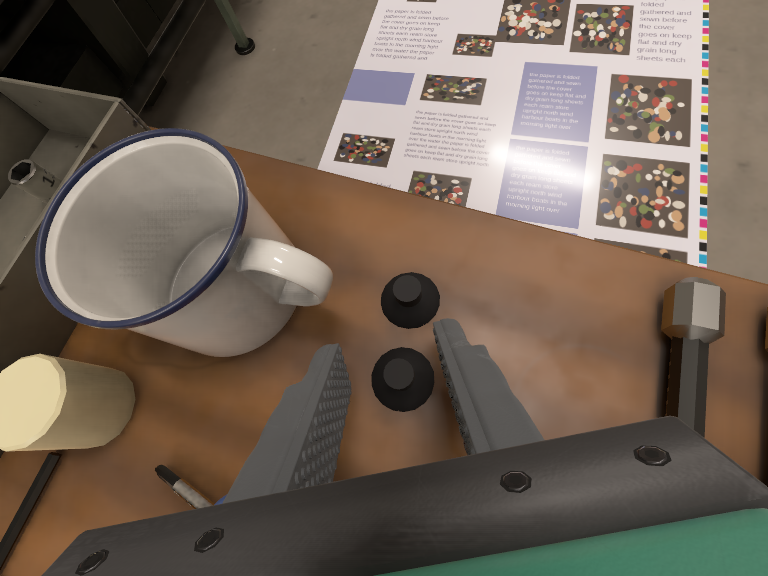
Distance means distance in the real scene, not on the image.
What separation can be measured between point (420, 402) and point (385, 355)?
0.094 feet

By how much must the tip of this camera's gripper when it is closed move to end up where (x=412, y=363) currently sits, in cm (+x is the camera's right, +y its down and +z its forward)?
(1.1, 0.5, 1.1)

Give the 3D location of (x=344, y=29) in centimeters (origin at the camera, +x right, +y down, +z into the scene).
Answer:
(-15.1, -98.5, 152.0)

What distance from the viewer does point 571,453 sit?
6.5 centimetres

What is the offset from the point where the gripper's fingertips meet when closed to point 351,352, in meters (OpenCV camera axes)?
(-0.020, 0.002, 0.025)

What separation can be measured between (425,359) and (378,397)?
0.03 meters

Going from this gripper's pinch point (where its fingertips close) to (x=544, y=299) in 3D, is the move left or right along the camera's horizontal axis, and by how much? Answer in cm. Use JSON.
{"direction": "right", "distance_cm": 7.8}

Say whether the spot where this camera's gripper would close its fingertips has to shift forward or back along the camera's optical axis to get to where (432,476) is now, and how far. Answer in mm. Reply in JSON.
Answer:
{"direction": "back", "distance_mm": 116}

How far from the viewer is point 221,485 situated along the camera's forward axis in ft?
0.64

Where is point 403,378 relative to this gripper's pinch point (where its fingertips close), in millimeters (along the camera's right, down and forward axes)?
(6, 10, -1)

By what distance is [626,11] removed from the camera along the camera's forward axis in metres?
0.77

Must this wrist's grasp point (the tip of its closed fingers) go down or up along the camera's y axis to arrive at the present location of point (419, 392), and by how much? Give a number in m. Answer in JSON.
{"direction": "down", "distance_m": 0.019}

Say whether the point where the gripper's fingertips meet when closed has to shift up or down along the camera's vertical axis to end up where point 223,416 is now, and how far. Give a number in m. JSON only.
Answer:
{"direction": "down", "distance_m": 0.035}

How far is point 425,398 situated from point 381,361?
2.8 cm

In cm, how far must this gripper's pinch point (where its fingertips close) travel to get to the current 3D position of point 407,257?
6.3

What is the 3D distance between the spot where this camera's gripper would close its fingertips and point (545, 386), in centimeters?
7.5

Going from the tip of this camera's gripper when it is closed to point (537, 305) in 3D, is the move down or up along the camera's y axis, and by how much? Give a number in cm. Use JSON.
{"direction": "up", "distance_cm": 2.2}

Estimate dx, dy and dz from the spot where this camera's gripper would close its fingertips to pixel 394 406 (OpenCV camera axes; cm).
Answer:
(0.2, 2.6, 1.0)

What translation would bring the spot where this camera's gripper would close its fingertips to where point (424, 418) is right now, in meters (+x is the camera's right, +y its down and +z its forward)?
(0.016, 0.031, 0.009)

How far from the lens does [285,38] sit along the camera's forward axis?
1551mm
